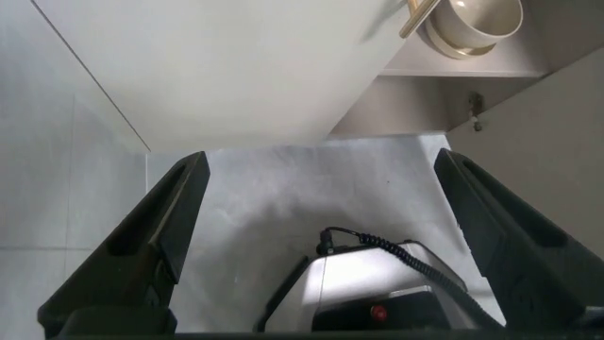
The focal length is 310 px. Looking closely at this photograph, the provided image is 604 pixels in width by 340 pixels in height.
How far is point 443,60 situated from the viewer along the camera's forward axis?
0.511 m

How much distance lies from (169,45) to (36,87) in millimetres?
138

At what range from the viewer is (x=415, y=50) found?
50.5cm

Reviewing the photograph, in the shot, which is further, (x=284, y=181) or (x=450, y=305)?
(x=284, y=181)

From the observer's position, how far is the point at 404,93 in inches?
31.63

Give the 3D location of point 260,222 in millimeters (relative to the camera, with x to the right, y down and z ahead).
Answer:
(-100, 120, 760)

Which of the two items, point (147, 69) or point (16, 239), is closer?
point (16, 239)

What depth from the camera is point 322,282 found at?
53.9 centimetres

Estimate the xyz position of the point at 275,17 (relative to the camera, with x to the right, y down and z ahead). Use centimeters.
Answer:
(-2.4, -14.9, 29.4)

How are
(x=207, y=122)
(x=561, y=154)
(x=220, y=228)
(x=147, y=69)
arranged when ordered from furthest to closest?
(x=220, y=228), (x=561, y=154), (x=207, y=122), (x=147, y=69)

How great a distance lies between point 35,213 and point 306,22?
32.9 cm

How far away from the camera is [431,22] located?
0.520 m

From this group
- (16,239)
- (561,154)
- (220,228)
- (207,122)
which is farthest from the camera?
(220,228)

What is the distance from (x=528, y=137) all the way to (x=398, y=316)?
1.470 ft

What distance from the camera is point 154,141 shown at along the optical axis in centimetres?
53.9

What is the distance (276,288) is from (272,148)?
1.135 feet

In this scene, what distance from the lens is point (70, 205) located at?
369 millimetres

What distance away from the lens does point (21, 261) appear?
0.281 m

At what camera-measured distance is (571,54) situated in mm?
535

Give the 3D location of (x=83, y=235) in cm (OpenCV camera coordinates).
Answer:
(-28.2, 8.1, 39.8)

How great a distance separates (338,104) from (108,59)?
13.31 inches

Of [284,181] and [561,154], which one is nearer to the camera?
[561,154]

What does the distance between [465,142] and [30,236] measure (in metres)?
0.841
